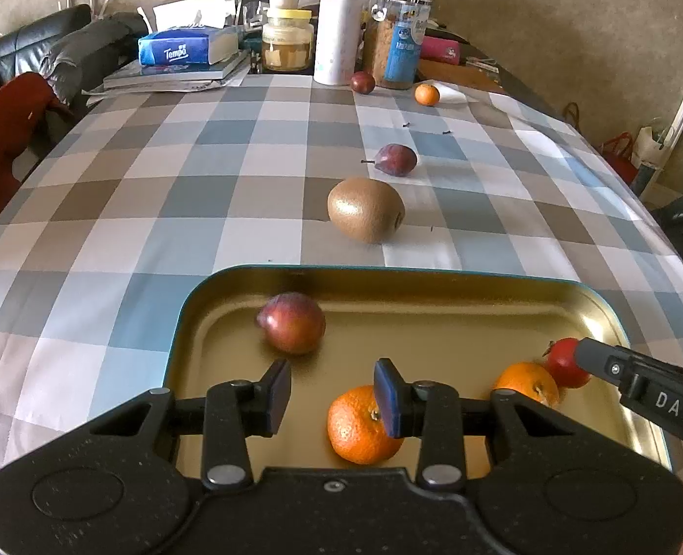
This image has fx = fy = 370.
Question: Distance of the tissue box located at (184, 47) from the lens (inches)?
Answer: The depth is 19.6 inches.

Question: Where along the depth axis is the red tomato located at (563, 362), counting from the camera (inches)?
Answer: Maybe 7.9 inches.

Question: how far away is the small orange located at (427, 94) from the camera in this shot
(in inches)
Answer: 19.7 inches.

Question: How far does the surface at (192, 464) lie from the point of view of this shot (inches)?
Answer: The camera is 6.3 inches from the surface at (192, 464).

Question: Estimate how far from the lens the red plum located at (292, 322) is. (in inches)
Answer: About 7.9 inches from the camera.

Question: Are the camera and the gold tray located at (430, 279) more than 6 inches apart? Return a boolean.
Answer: True

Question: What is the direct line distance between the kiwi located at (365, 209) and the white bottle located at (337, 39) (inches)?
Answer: About 15.1 inches.

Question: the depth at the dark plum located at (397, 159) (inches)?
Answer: 13.5 inches, roughly.

